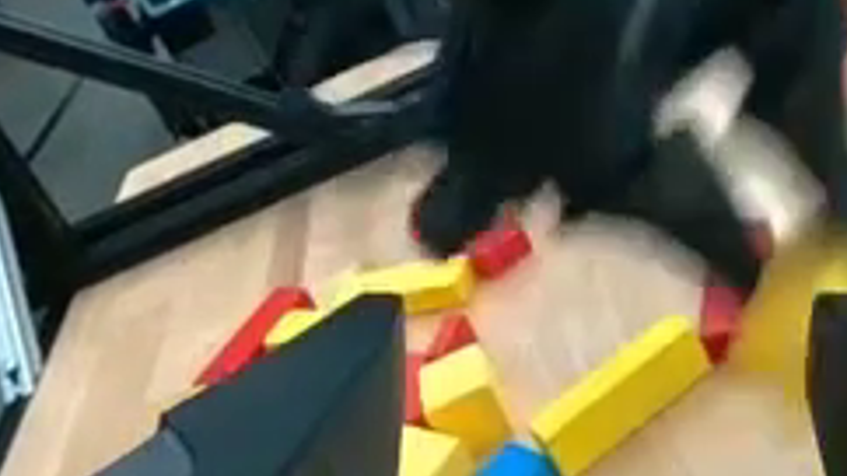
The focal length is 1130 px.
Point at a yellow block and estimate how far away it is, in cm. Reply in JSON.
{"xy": [656, 365], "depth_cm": 44.5}
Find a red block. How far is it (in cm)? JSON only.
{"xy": [288, 295], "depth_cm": 64.0}
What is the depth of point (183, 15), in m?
2.799
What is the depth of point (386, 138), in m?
0.767
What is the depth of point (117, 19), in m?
2.761
